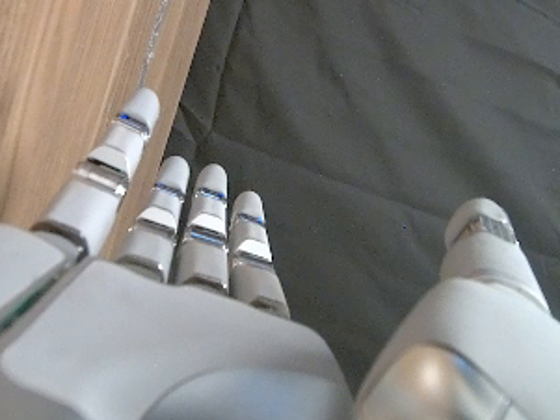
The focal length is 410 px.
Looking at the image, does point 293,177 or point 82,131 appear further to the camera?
point 293,177

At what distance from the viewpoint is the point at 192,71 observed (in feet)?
2.09

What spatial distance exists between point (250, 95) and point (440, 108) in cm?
32.8

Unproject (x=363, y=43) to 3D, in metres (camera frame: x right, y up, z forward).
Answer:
(0.137, 0.257, 0.684)

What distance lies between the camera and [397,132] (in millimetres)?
712

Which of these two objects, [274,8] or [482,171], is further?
[482,171]

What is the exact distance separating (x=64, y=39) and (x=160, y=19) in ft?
0.60

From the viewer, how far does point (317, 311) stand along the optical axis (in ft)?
2.37

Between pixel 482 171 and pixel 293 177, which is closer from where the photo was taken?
pixel 293 177

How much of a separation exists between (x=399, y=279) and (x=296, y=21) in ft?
1.45

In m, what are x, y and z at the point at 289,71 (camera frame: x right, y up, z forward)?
(0.013, 0.210, 0.667)

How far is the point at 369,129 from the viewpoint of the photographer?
703mm

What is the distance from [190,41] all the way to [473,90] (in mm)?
489

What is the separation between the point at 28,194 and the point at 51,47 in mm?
80

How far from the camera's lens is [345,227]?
2.347 ft

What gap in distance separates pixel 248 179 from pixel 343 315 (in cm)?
27.3

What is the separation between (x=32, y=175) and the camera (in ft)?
0.75

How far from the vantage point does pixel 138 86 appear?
14.67 inches

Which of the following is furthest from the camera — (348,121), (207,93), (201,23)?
(348,121)

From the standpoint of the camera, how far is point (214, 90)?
648 mm

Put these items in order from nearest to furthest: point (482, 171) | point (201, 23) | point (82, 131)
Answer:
point (82, 131) < point (201, 23) < point (482, 171)

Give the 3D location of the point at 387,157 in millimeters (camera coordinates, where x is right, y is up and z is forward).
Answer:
(181, 85, 714)

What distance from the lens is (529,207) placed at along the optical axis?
2.532 ft
